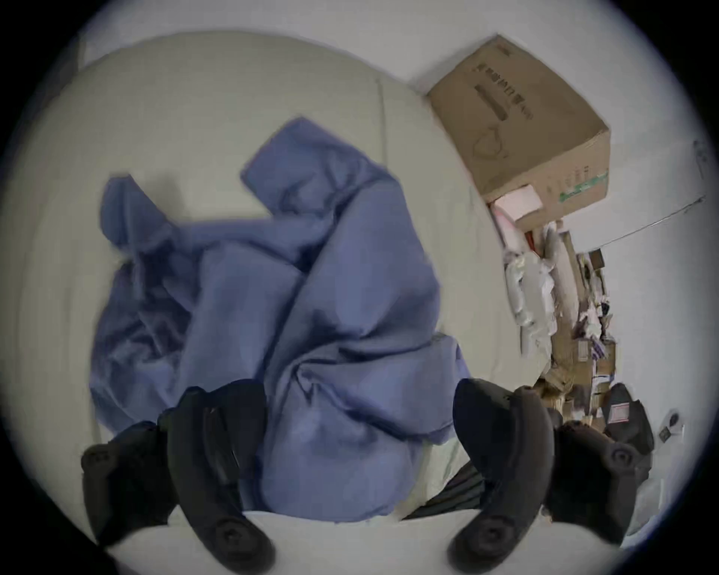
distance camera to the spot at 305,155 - 219 millimetres
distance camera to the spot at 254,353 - 134 millimetres
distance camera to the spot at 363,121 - 321 millimetres
